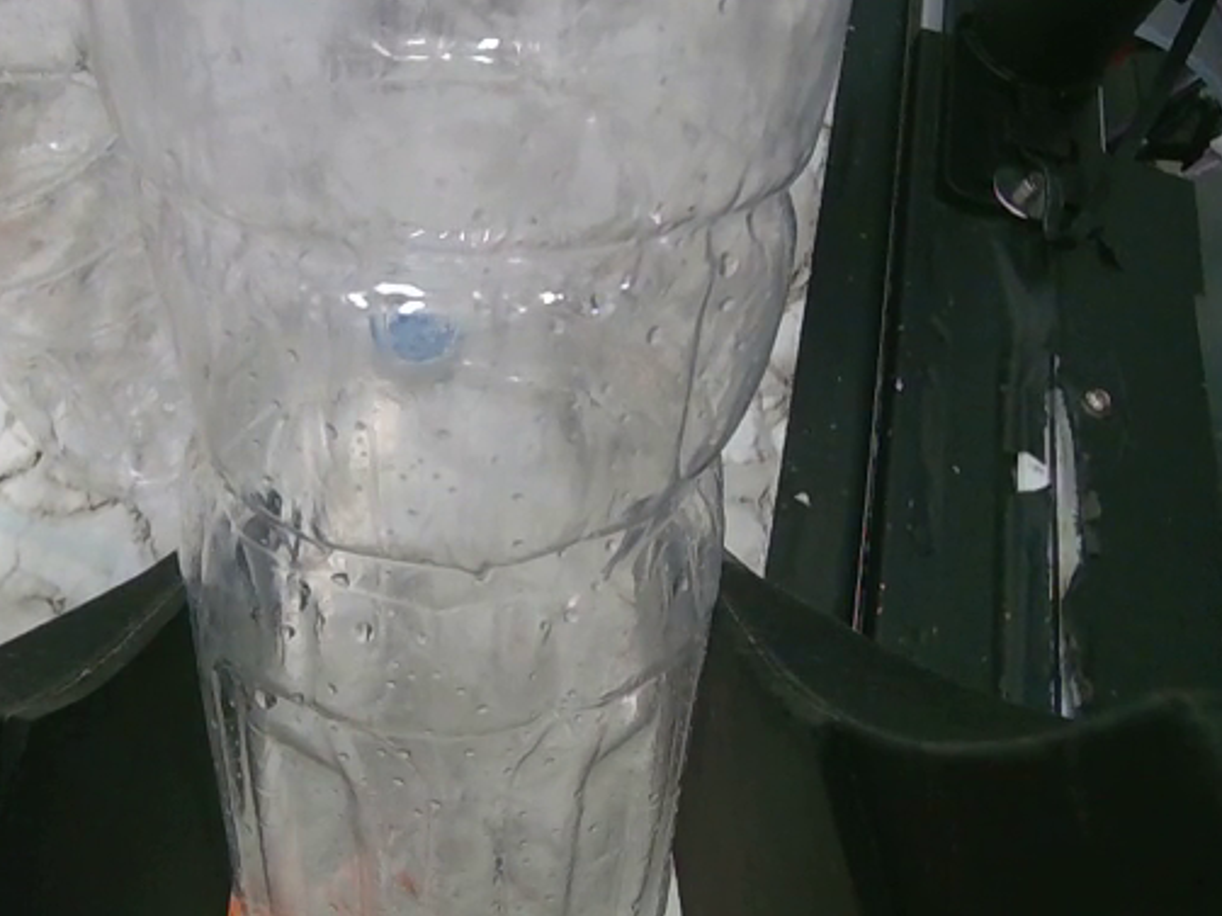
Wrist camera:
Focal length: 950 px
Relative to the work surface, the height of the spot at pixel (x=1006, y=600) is 0.0 cm.
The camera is 28.6 cm above the work surface.
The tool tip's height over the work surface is 14.7 cm.
